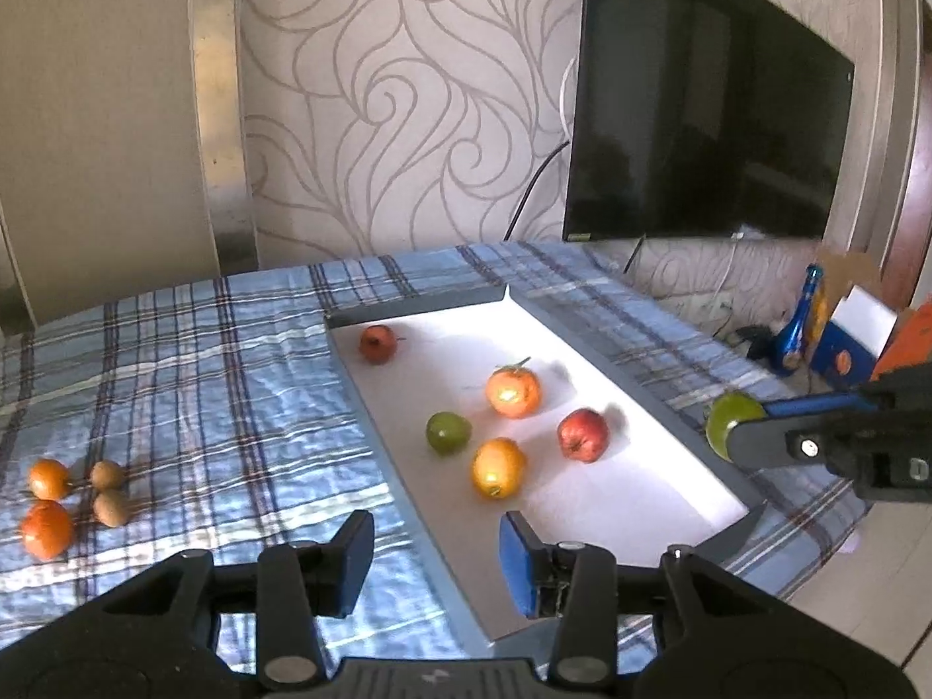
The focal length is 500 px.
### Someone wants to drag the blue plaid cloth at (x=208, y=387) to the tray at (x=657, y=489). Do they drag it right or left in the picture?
right

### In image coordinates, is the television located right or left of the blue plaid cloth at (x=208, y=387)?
right

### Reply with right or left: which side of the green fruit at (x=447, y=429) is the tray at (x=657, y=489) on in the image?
right

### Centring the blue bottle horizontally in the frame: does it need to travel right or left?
left

